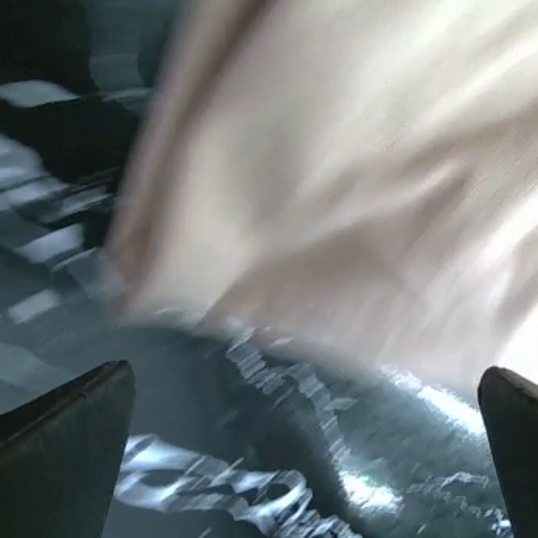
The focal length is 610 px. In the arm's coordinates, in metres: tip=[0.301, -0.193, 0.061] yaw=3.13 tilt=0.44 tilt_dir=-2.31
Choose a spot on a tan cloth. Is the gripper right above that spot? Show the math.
Tan cloth: pixel (442, 151)
Where the gripper would land: (261, 286)
Offset right in the picture ≈ 0.057 m
Offset up in the picture ≈ 0.039 m
Picture right, in the arm's axes = (cos(yaw), sin(yaw)) = (cos(3.13), sin(3.13)) = (-1.000, 0.012)
Picture up, in the arm's axes = (-sin(yaw), cos(yaw)) = (-0.012, -1.000)
Move = offset right × picture right + offset up × picture up = 0.057 × (-1.000, 0.012) + 0.039 × (-0.012, -1.000) = (-0.057, -0.038) m
New position = tip + move = (0.301, -0.193) + (-0.057, -0.038) = (0.244, -0.231) m
Distance to move = √((-0.057)² + (-0.038)²) = 0.069 m
Lined up (within 0.02 m)? 0.069 ≥ 0.02, so no
